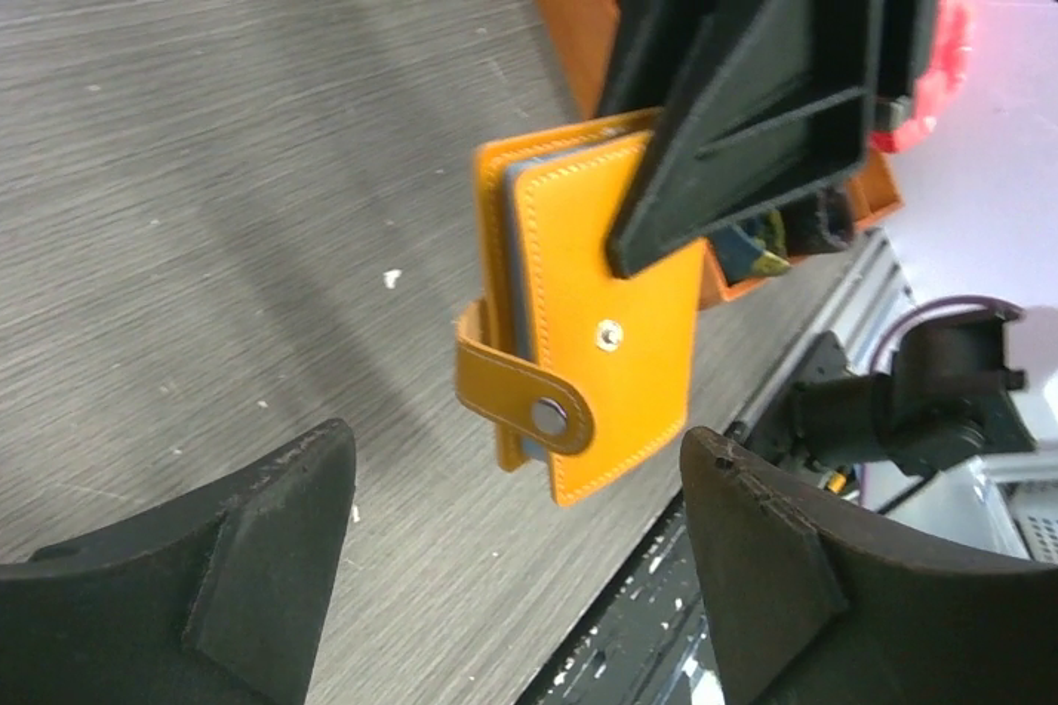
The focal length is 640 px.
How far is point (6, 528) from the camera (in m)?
0.192
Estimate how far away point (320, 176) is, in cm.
28.3
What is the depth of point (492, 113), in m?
0.356
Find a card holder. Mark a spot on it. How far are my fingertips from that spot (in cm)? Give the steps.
Where the fingertips would meet: pixel (515, 436), depth ~ 14.9 cm
Card holder: pixel (575, 336), depth ~ 17.1 cm
Ahead = object depth - fingertip depth = 17.1 - 14.9 = 2.2 cm
Right of the fingertips ~ 1.6 cm
Down from the fingertips ~ -2.4 cm
Distance = sqrt(ahead**2 + right**2 + down**2) = sqrt(2.2**2 + 1.6**2 + (-2.4)**2) = 3.6 cm
